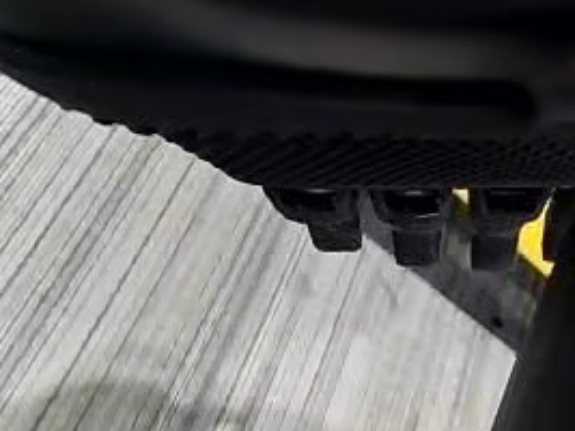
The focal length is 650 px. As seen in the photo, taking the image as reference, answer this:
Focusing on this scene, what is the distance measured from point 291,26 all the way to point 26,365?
0.578 m

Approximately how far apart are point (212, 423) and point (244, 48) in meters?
0.585

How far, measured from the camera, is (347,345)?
702mm

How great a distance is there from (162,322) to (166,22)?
0.594 meters

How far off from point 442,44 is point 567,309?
2.7 centimetres

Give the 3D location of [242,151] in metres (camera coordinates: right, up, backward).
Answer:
(-0.005, 0.007, -0.083)

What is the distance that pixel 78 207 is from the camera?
25.88 inches

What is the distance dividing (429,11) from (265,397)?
614 millimetres

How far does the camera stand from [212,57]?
0.211 ft

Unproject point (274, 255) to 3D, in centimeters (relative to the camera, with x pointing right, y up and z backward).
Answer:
(-1.3, -4.2, -70.8)

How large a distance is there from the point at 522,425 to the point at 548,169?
1.17 inches

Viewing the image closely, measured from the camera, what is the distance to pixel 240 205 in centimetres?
71.6

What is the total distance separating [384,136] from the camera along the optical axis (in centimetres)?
7.3

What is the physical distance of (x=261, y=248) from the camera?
0.706m

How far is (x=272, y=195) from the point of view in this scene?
0.343 ft

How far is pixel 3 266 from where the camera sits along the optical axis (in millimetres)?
614

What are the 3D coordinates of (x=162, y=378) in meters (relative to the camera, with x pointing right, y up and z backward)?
(-0.108, -0.145, -0.612)

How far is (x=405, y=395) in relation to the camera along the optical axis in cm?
70.9
